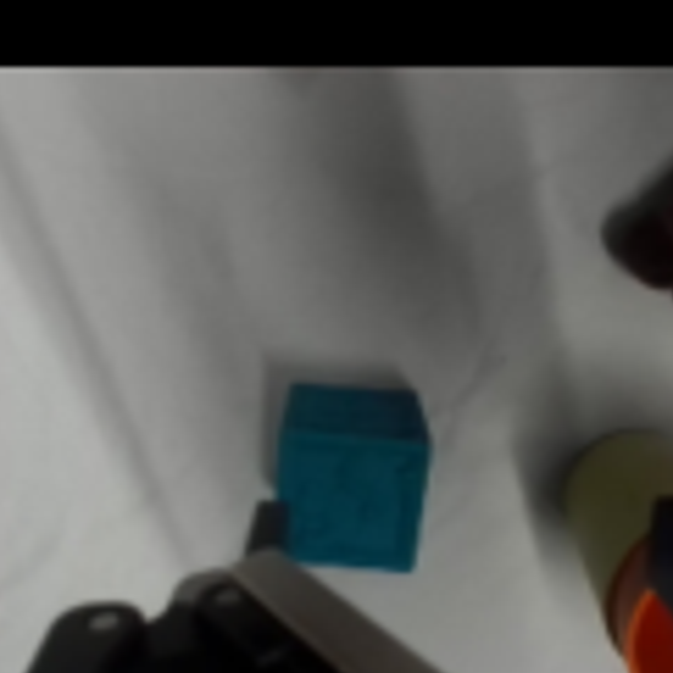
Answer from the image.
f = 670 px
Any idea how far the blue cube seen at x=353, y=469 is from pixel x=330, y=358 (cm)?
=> ~5.8 centimetres
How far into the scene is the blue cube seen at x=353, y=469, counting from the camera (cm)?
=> ~24.3 centimetres
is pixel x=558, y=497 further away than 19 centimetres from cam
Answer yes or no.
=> yes
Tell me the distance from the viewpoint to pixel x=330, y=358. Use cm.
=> ~28.4 centimetres
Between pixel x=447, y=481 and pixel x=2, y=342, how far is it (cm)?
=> ~20.0 centimetres
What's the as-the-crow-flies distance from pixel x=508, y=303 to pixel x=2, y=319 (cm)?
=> ~20.8 centimetres
